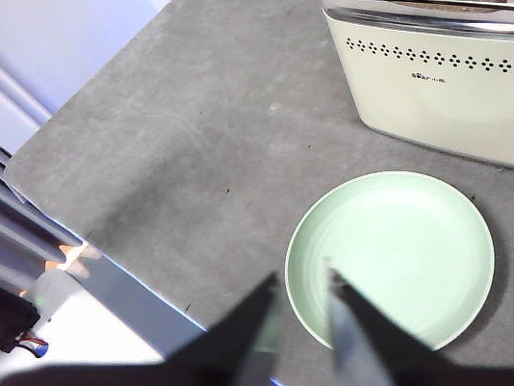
Input: If someone said the camera shows the toaster at x=496, y=82 on the gripper's right, would you disagree or agree?
Output: Agree
Input: Does moving the plate at x=401, y=234 to the image centre require increasing its x-coordinate?
Output: No
